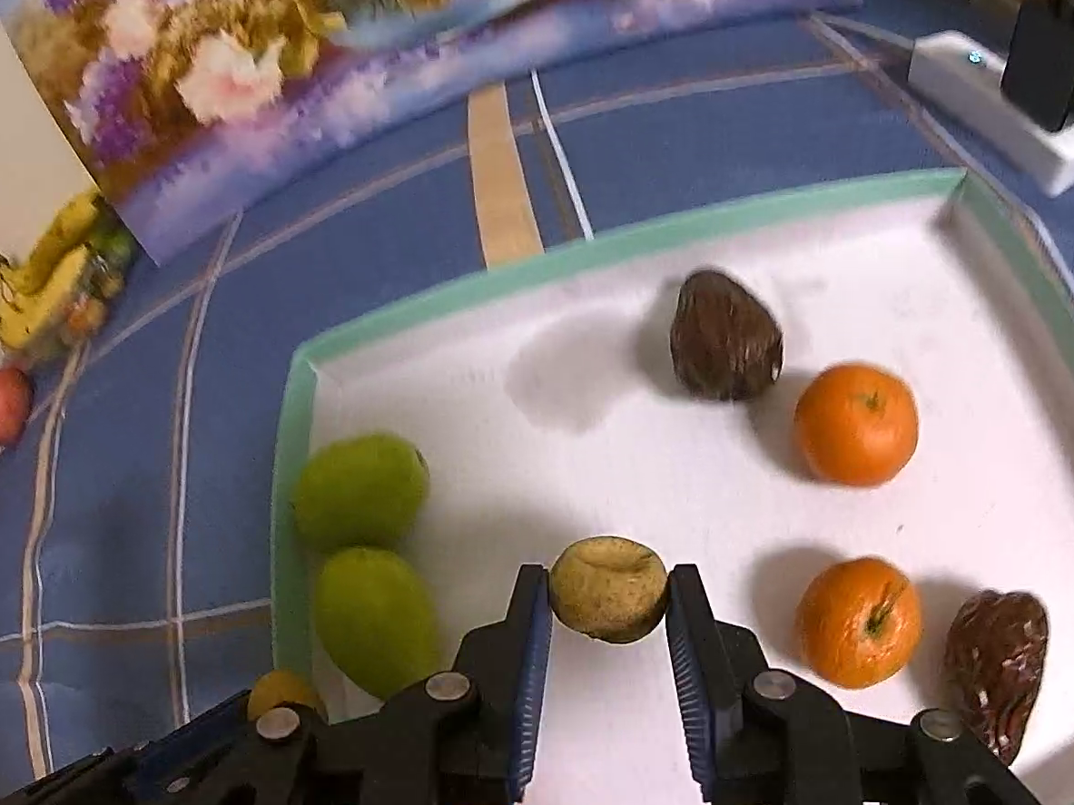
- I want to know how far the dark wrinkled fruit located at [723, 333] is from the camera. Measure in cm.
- 16.6 cm.
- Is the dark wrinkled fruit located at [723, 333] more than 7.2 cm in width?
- No.
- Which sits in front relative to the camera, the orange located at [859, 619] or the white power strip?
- The orange.
